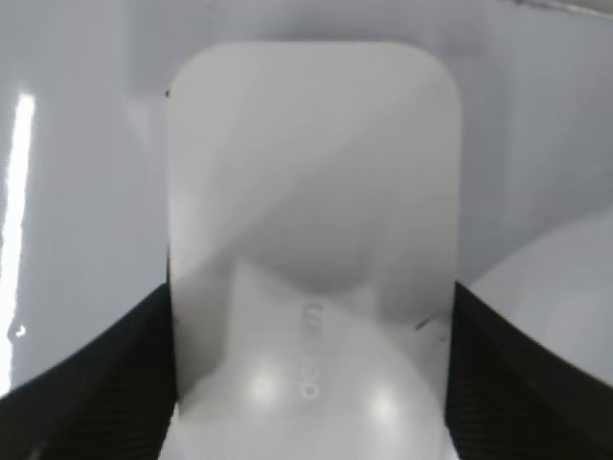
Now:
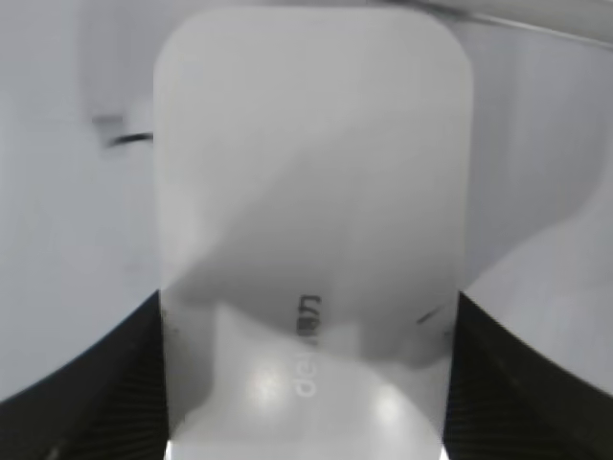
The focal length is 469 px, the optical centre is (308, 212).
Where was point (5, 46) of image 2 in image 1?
out of view
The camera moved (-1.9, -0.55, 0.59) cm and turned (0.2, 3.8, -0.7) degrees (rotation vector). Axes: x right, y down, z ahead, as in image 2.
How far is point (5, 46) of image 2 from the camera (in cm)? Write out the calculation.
Same point in image 1: out of view, so can't triangulate
Depth by eye ~ 11.1 cm
